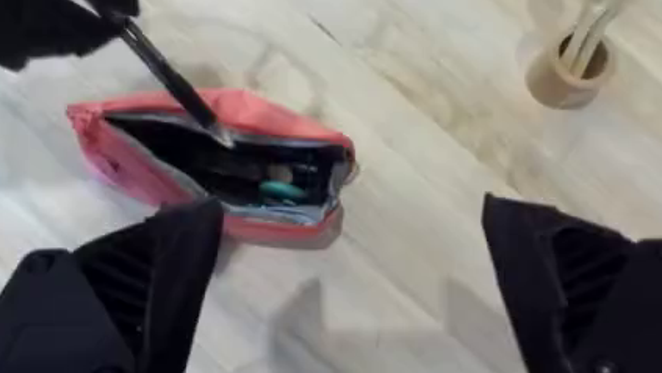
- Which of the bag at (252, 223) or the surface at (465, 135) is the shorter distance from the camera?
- the bag at (252, 223)
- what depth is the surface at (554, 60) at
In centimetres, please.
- 47.9 cm
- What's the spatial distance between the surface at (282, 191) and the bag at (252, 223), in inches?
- 1.6 in
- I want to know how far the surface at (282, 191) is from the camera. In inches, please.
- 18.6 in
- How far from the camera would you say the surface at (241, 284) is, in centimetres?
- 49.3 cm
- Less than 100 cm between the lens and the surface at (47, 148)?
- yes
